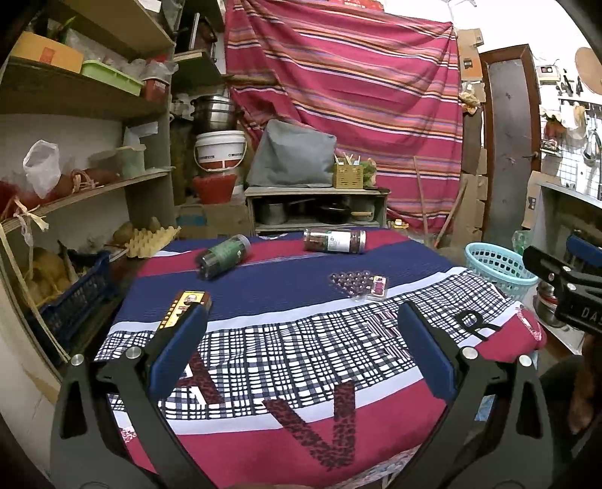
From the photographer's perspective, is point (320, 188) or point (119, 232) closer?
point (119, 232)

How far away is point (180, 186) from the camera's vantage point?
1.070 metres

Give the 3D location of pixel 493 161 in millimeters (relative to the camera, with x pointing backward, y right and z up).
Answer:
(-1373, 1616, 664)

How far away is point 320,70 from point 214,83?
0.697 meters

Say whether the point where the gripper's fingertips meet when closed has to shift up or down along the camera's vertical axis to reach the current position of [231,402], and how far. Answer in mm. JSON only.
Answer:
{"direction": "down", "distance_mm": 139}

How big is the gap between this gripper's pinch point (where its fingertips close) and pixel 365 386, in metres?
0.170

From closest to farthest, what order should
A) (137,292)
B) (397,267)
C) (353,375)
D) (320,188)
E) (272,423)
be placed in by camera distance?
(272,423), (353,375), (137,292), (397,267), (320,188)

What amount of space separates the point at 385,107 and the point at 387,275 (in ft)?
4.720

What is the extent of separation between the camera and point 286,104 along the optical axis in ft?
4.271

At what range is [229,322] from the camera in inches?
12.80

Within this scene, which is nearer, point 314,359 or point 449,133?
point 314,359

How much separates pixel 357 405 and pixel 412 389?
6.7cm

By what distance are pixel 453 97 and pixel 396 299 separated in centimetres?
200.6

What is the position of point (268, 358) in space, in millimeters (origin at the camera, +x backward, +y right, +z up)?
(-262, -41, -148)

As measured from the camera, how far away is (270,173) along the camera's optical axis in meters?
1.267

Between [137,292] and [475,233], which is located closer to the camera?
[137,292]

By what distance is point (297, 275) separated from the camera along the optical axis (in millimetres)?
465

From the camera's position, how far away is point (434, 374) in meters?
0.067

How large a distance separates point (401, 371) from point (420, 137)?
181.1cm

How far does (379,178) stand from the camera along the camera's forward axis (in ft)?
5.201

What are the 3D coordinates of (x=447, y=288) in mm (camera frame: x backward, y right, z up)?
(-383, 286, -94)

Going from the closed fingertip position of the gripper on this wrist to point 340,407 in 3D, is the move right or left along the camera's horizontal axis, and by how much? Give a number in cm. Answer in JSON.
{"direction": "right", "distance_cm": 4.1}

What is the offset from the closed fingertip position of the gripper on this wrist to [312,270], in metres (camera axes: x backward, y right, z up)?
(-0.352, 0.025, -0.028)

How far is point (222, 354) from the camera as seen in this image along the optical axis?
26.5 cm

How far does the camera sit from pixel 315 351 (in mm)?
275

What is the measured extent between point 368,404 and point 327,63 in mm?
1669

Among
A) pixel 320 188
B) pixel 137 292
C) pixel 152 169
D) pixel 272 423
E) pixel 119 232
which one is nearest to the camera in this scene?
pixel 272 423
